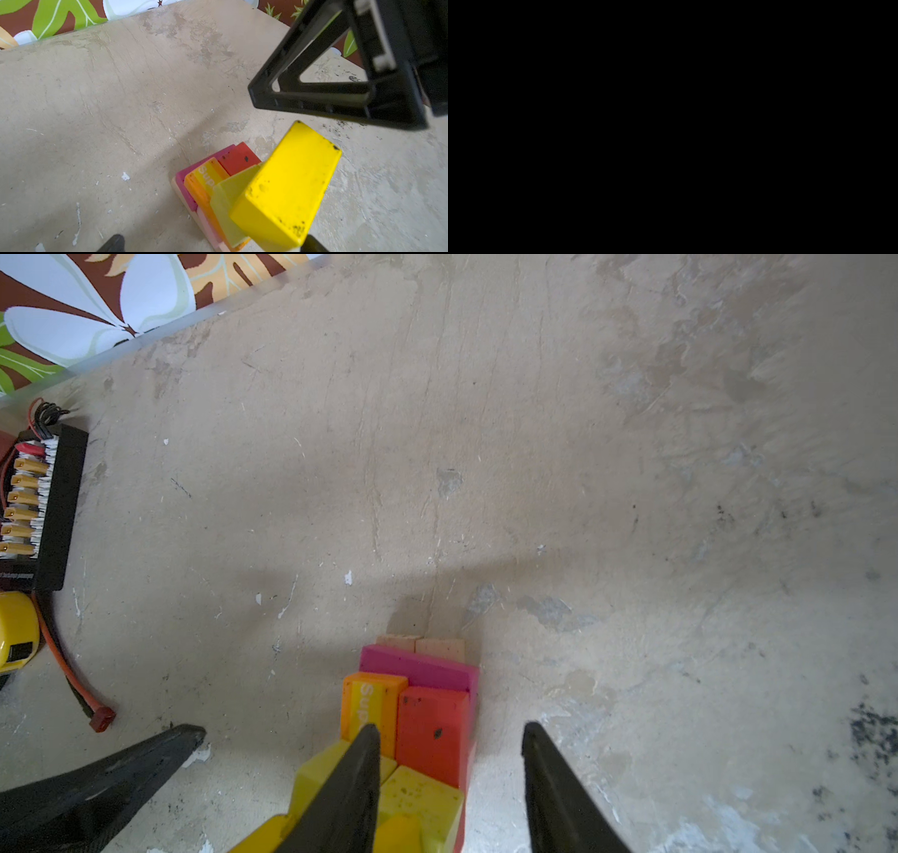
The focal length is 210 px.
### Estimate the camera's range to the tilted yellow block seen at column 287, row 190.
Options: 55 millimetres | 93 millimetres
93 millimetres

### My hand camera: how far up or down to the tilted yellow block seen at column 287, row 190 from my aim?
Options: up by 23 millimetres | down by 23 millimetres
up by 23 millimetres

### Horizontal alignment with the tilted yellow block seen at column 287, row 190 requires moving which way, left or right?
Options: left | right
right

